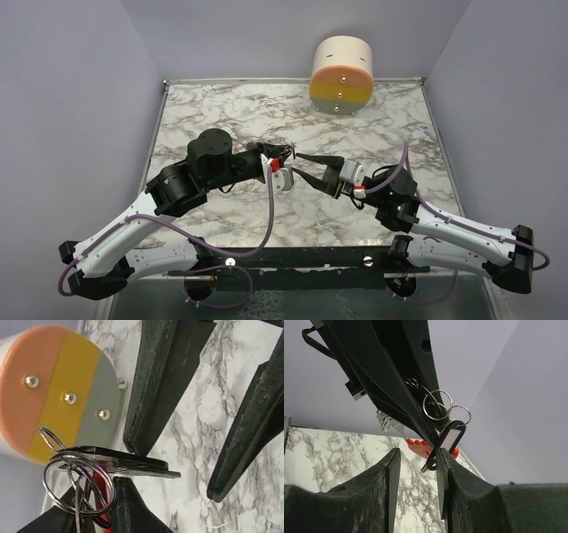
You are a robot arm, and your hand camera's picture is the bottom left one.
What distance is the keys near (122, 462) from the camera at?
14 cm.
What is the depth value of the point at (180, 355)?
14 cm.
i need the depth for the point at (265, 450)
52 cm.
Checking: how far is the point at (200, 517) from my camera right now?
55 cm.
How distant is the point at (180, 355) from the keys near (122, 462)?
5 cm.
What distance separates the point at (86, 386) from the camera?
66 cm.
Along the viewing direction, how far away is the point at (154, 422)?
15 cm.
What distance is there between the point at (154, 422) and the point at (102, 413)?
54 cm.
